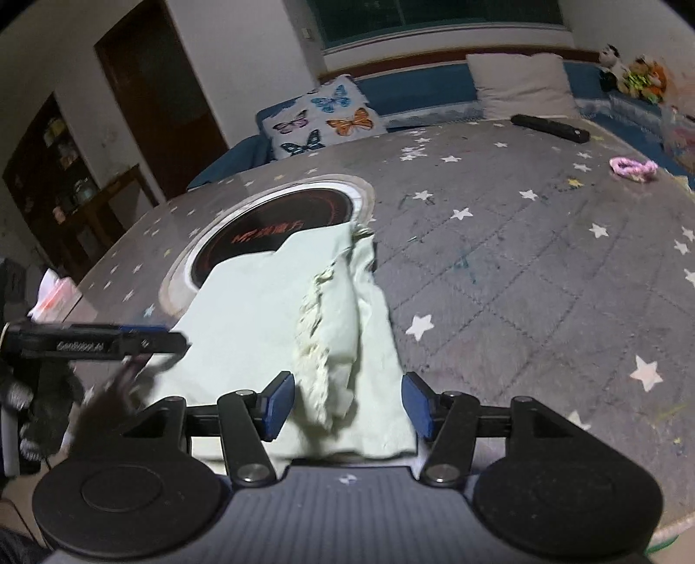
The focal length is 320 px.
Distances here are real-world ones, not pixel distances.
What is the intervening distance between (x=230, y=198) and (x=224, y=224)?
0.416 ft

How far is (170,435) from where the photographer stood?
0.211 feet

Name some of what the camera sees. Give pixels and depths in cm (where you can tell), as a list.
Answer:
- pink hair tie [632, 168]
- black remote [550, 127]: 42.2 cm

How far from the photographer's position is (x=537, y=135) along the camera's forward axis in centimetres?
43.3

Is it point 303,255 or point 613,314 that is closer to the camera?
point 613,314

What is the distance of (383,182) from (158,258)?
392 millimetres

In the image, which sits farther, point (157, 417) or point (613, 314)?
point (613, 314)

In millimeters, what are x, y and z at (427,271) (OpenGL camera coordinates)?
(67, 24, -263)

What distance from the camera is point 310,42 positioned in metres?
1.774

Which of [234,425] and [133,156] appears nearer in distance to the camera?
[234,425]

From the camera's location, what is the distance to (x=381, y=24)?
1862 mm

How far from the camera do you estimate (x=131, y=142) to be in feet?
6.996

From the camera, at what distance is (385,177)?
1.419ft

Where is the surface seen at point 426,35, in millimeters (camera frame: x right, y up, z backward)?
(602, 1999, -1769)

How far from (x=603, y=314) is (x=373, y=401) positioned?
0.568 ft

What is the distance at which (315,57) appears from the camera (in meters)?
1.832

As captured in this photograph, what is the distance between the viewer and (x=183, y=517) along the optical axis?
39 millimetres

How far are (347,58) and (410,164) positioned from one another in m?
2.308
